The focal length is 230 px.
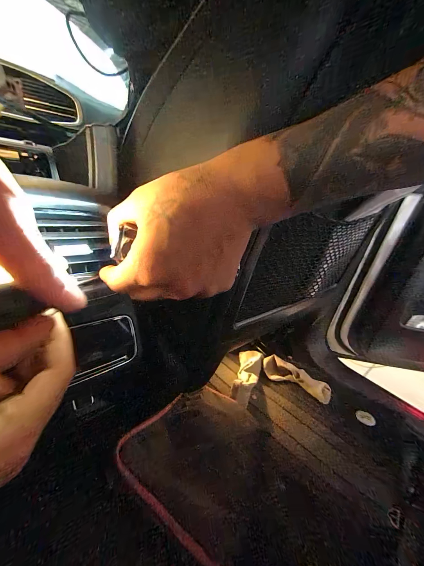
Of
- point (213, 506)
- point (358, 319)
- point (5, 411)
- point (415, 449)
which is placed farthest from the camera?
point (358, 319)

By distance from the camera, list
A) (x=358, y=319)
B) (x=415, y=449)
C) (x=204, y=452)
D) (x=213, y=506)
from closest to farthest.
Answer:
1. (x=213, y=506)
2. (x=204, y=452)
3. (x=415, y=449)
4. (x=358, y=319)

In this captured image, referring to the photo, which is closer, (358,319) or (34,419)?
(34,419)

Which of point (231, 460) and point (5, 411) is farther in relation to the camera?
point (231, 460)

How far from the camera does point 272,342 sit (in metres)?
0.80

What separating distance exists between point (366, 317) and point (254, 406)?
47.8cm

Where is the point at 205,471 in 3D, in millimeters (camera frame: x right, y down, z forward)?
(-12, 352, 432)

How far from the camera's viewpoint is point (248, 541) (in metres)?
0.38

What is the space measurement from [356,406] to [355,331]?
0.831ft

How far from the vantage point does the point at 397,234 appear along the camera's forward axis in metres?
0.67

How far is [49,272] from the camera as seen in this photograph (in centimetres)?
12.4

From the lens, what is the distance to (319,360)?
0.76 meters

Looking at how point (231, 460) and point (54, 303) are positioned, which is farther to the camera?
point (231, 460)

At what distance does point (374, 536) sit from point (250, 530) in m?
0.22

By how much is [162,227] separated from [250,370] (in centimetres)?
62.6

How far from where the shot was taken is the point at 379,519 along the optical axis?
0.42m

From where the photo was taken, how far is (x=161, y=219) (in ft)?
0.47

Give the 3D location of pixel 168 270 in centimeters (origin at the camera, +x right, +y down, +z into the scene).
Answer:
(-2.8, -0.8, 14.9)

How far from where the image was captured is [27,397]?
131mm

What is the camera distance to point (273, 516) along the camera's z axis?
411 millimetres

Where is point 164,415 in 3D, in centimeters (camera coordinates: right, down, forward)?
(-9.4, 26.2, 45.8)

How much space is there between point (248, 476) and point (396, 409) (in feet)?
1.60

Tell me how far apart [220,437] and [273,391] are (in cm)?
22.0
